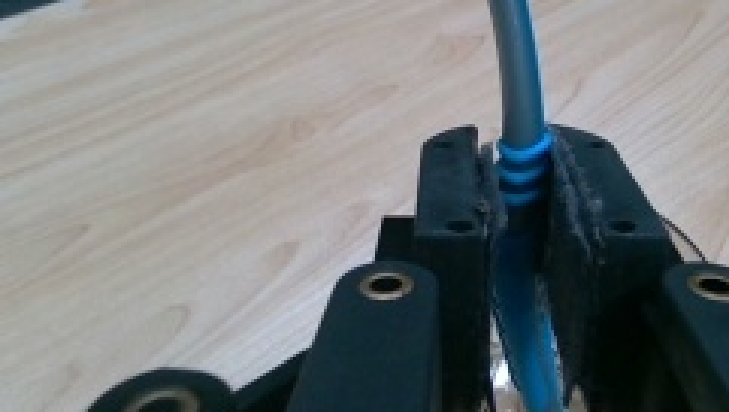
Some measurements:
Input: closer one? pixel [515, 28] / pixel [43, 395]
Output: Pixel [515, 28].
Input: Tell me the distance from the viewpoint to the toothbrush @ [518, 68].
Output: 9.0cm.
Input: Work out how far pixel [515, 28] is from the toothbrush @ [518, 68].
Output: 0.6cm.
